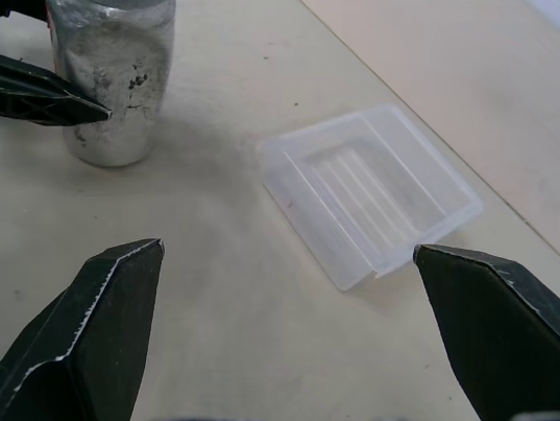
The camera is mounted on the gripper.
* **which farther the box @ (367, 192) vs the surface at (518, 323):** The box @ (367, 192)
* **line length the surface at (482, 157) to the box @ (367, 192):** 5 inches
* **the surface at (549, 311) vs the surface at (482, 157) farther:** The surface at (482, 157)
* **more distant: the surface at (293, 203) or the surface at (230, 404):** The surface at (293, 203)
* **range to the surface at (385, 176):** 11 inches
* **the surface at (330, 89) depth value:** 13 inches
